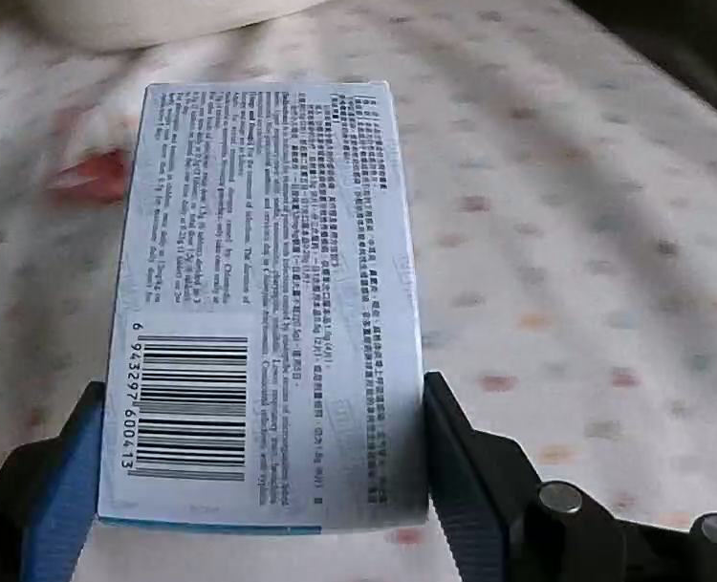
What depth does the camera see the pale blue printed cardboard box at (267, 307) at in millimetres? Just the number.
115

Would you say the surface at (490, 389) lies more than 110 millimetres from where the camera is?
Yes

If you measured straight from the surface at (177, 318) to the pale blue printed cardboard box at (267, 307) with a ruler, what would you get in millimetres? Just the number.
18

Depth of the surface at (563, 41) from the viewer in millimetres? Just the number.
274

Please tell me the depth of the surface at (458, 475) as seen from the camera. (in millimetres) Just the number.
92

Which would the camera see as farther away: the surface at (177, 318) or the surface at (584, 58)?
surface at (584, 58)

